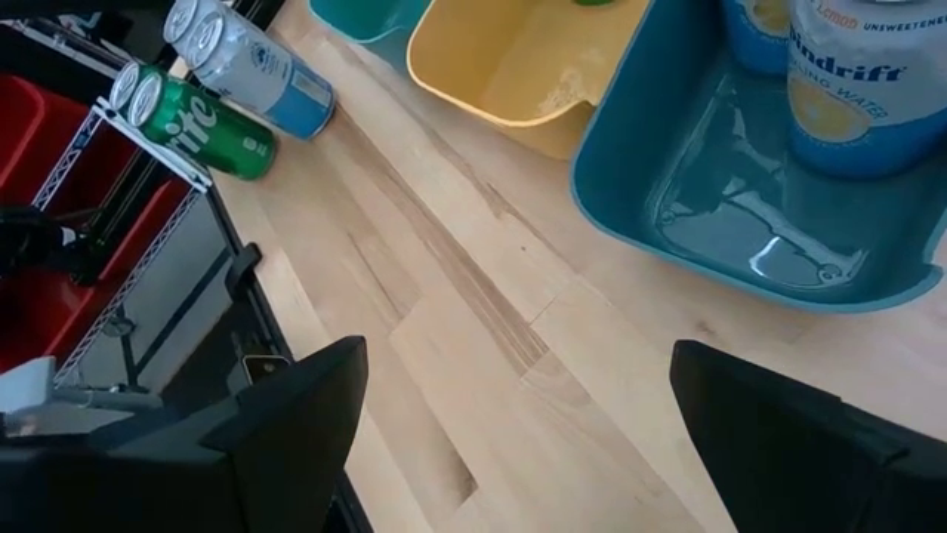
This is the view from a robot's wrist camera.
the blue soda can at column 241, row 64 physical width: 2.5 inches.
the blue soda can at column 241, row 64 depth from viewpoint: 15.7 inches.
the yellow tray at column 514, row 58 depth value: 14.5 inches.
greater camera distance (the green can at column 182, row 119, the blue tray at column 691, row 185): The green can.
